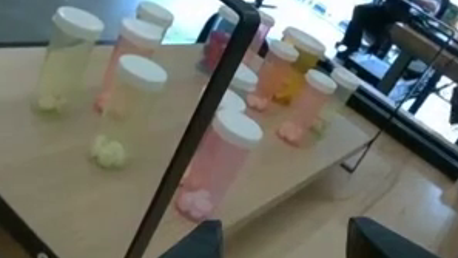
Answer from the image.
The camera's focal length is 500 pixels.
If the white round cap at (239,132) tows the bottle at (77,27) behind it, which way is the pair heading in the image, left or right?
Right
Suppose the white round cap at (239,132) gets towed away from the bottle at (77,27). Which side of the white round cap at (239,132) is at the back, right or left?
Left
